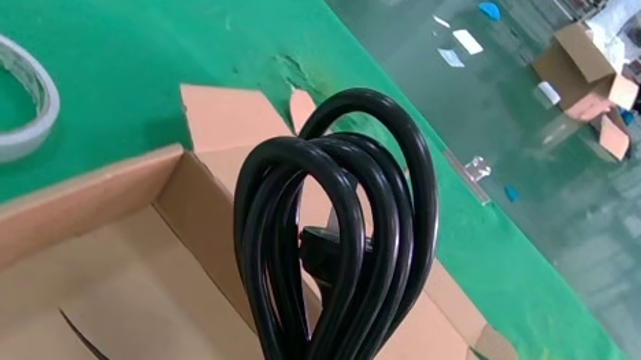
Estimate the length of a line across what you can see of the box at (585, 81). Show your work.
True size ≈ 63.0 cm
Edge pixels: (552, 44), (609, 108)
Size in the image = sqrt((609 - 552)^2 + (108 - 44)^2) = 86 px
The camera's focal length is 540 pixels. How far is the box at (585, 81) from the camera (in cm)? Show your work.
Distance from the camera = focal length * true size / size in the image = 540 * 63.0 / 86 = 395.6 cm
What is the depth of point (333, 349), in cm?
12.6
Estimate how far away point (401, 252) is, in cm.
12.1
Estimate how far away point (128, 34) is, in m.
0.418
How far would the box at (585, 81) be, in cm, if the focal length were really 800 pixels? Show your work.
Distance from the camera = focal length * true size / size in the image = 800 * 63.0 / 86 = 586.0 cm
